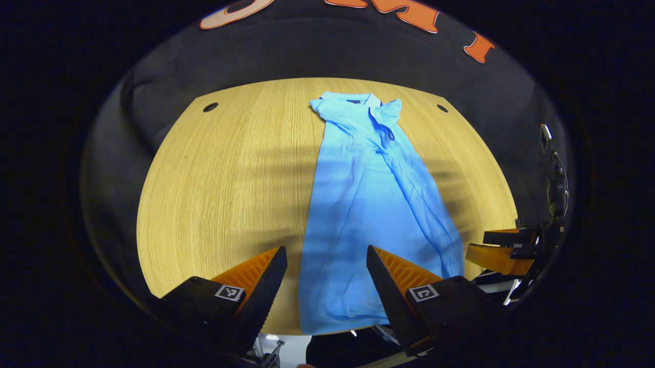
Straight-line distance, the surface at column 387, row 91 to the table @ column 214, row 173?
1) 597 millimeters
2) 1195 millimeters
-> 1
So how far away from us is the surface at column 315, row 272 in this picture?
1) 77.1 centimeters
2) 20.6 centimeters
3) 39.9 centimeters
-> 2
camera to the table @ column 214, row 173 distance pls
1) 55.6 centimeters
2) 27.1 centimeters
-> 2
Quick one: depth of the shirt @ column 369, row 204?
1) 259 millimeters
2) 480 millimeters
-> 1
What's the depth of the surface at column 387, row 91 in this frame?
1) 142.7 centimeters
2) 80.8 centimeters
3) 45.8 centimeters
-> 3
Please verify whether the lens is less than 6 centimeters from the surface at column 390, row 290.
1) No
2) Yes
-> 1
